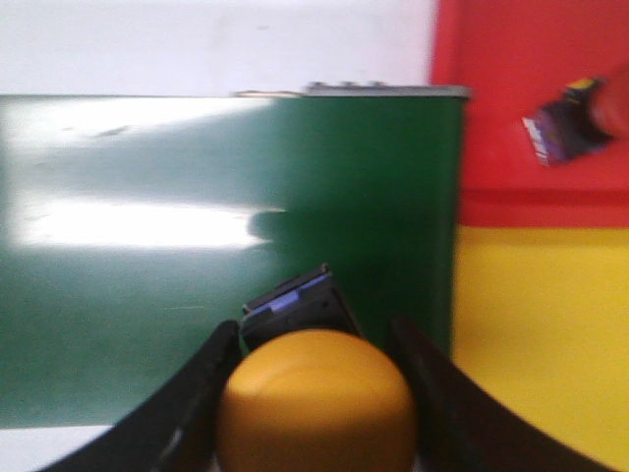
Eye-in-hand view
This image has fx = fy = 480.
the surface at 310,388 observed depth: 8 centimetres
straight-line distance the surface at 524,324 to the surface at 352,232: 14 centimetres
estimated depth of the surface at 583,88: 27 centimetres
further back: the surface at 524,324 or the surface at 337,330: the surface at 524,324
